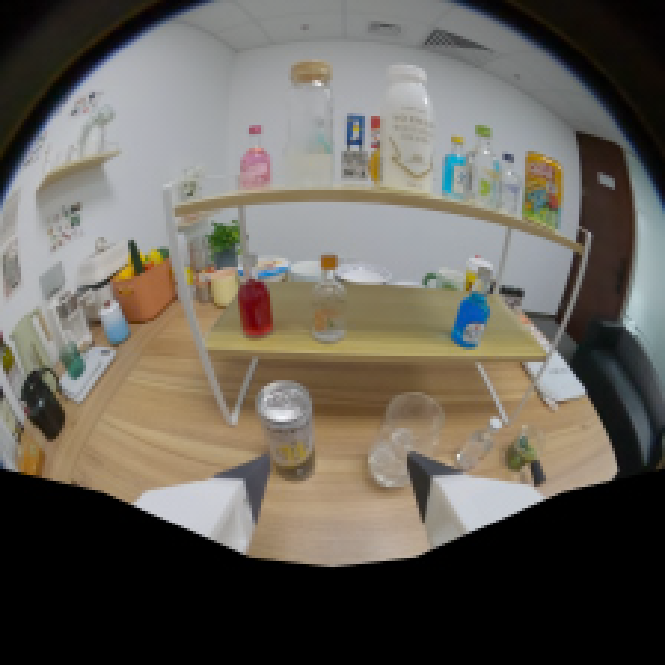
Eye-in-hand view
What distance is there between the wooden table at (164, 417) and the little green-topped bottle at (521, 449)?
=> 22.8 inches
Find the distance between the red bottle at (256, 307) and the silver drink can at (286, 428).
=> 5.3 inches
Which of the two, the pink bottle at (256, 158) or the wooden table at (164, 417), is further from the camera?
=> The wooden table
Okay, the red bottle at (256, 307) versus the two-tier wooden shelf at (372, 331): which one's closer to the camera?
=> The red bottle
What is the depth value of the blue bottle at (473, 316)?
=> 10.6 inches
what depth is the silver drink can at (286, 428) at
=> 9.1 inches
